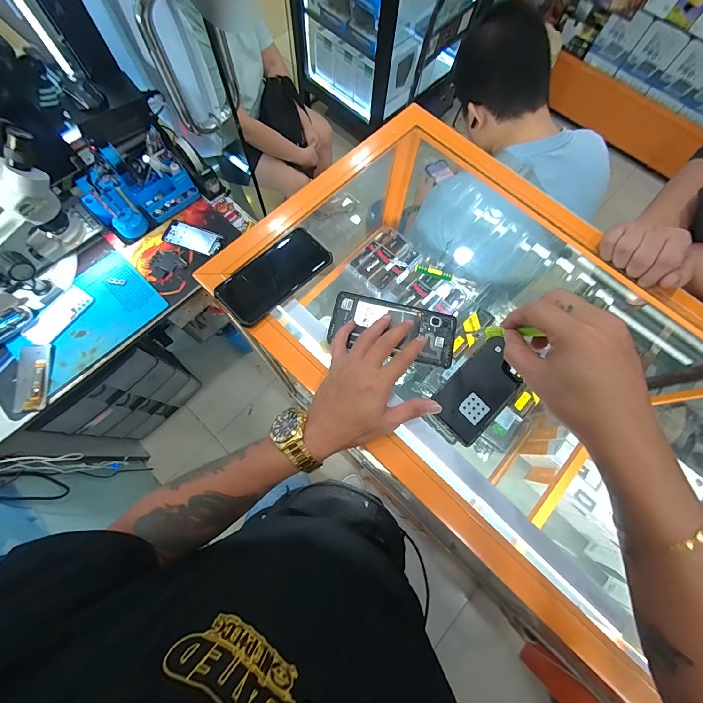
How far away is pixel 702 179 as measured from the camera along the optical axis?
45.4cm

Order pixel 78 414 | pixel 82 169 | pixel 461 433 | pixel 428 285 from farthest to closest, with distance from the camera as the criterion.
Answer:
pixel 82 169, pixel 78 414, pixel 428 285, pixel 461 433

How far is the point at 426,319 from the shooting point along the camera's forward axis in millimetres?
414

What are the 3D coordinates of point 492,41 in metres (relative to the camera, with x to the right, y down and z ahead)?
(0.272, -0.601, 0.623)

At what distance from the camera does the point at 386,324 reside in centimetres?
39.0

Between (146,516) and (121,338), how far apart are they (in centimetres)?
62.4

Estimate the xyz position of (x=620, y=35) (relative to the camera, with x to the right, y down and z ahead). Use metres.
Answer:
(1.331, -1.563, 1.591)

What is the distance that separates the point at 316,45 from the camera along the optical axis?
168.7cm

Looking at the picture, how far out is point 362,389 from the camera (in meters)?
0.332

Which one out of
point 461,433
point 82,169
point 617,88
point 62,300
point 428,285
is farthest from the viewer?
point 617,88

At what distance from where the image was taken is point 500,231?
2.607 feet

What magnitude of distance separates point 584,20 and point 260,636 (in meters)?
2.661

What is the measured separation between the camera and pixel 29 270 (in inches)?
26.57

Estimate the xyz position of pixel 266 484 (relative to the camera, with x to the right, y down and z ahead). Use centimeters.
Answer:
(-9.0, 14.1, 34.2)

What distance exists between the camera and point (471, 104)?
676mm

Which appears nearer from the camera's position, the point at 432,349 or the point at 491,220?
the point at 432,349

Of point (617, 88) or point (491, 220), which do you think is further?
point (617, 88)

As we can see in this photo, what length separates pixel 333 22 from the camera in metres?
1.497

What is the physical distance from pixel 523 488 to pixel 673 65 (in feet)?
6.938

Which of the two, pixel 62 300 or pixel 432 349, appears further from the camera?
pixel 62 300

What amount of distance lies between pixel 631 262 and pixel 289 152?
1145 mm

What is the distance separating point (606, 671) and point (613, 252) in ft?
1.558

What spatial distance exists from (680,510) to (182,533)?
1.379 feet
